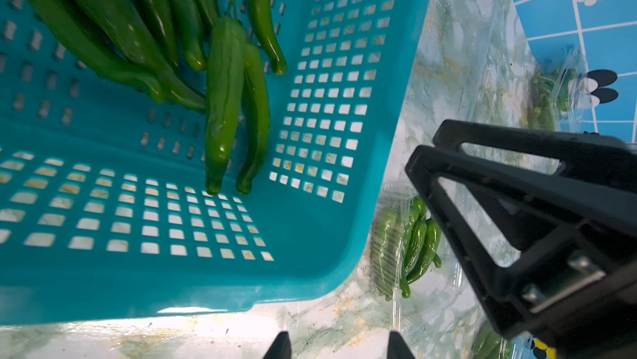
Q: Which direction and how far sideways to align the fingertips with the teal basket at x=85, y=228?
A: Estimate: 104 mm to the left.
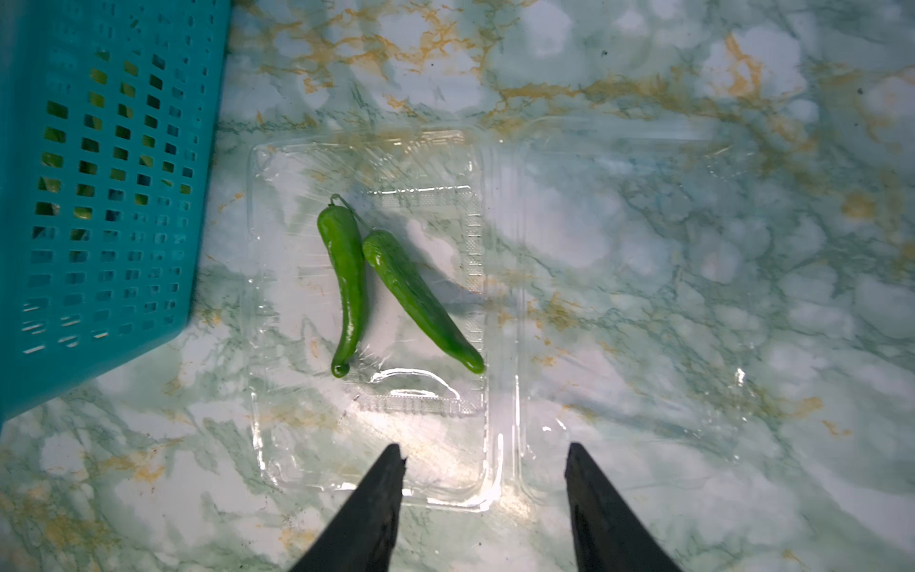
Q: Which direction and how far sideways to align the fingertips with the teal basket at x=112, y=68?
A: Estimate: 188 mm to the left.
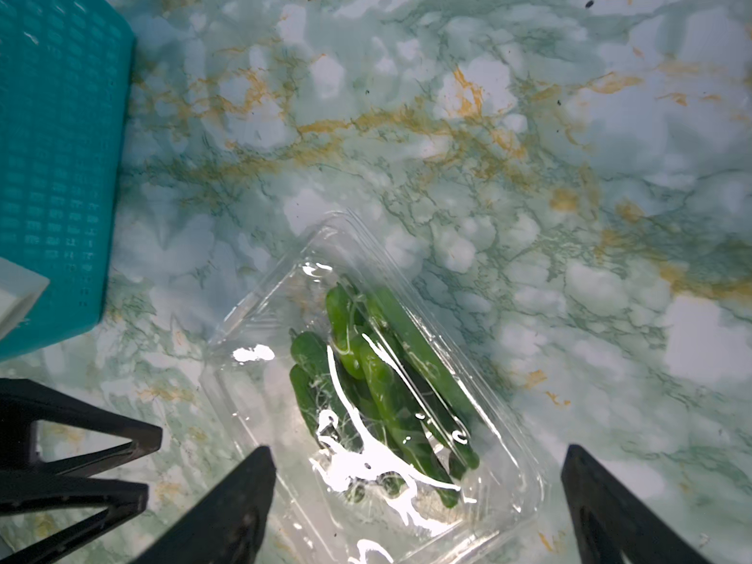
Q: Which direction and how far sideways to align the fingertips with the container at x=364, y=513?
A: Estimate: 31 mm to the left.
